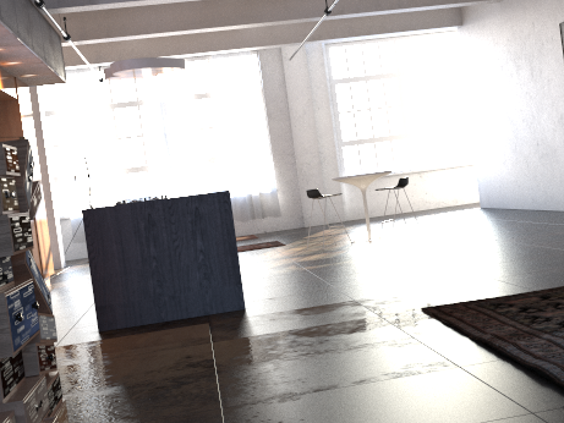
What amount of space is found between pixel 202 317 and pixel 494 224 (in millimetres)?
7299

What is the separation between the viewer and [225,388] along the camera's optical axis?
213 inches

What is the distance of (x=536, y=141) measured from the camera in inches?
656

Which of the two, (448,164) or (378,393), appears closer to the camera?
(378,393)

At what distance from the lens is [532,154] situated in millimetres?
16920

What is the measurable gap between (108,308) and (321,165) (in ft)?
46.6

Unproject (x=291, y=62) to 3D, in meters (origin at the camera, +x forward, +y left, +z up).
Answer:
(22.43, -0.21, 3.06)

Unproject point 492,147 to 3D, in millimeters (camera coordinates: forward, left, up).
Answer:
(19177, -3770, 1154)

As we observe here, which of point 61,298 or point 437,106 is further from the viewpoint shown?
point 437,106

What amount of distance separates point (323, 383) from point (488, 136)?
1477 centimetres

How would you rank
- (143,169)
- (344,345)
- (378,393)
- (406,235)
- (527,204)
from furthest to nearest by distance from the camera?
(143,169) → (527,204) → (406,235) → (344,345) → (378,393)

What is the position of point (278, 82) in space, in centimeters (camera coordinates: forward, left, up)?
(2255, 7, 267)

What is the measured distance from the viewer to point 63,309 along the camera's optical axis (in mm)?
11145

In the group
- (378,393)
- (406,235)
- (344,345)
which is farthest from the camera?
(406,235)

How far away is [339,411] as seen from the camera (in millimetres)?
4474

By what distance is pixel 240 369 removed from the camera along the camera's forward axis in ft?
19.3

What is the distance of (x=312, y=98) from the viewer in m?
22.6

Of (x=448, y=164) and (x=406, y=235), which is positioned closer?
(x=406, y=235)

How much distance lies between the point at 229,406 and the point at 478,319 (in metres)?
1.92

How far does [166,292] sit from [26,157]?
4.10 meters

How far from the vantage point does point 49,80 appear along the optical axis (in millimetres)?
14780

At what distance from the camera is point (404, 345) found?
5.87 m

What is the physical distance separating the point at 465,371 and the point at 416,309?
2325 mm
